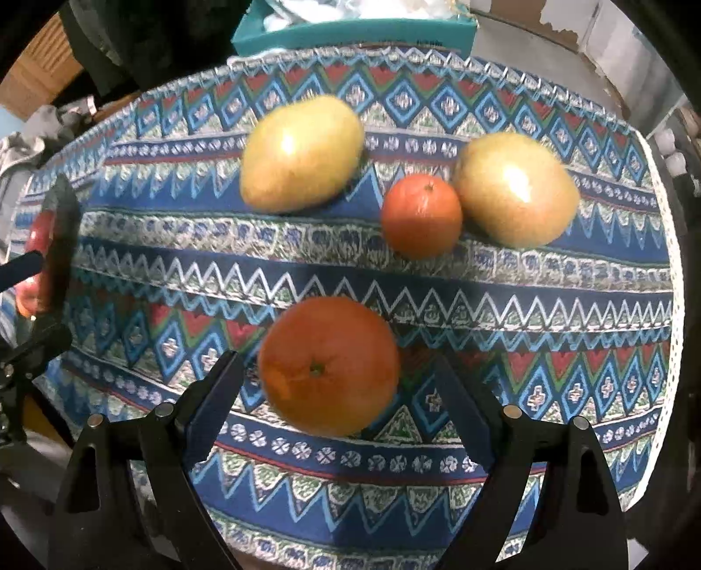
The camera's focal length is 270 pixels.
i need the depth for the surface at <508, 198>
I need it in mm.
106 mm

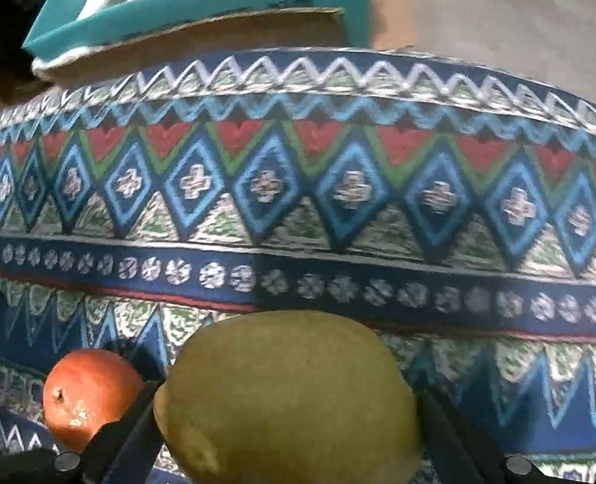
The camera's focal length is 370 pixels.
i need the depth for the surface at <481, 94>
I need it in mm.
145 mm

